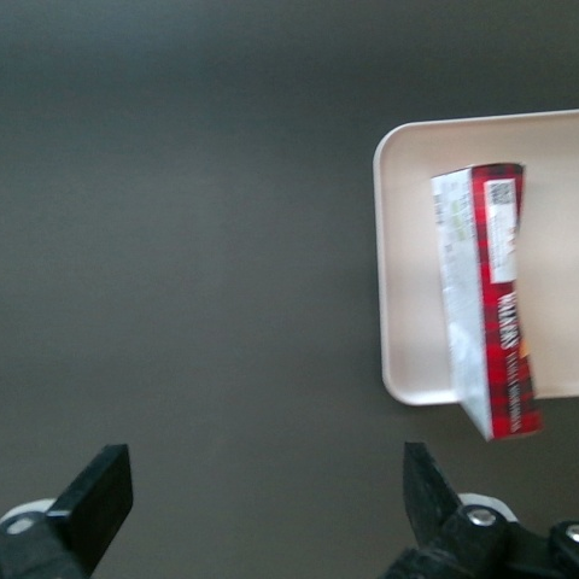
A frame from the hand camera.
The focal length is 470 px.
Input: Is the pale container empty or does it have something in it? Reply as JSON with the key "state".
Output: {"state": "has something in it"}
Input: How distant is the box at pixel [501, 325] from the gripper fingertips, in inches?
Output: 9.5
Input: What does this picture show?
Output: A red and white Walkers box leans over the edge of a pale tray on a dark grey surface, with black gripper fingers at the bottom of the view.
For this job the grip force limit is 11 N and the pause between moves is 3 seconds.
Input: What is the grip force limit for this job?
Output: The grip force limit is 11 N.
Input: Are my finger tips less than 8 inches off from the tray at pixel [386, 302]? Answer yes or no.
Output: no
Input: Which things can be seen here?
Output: A pale tray, a red and white box, a dark grey surface and two black gripper fingers are in view.
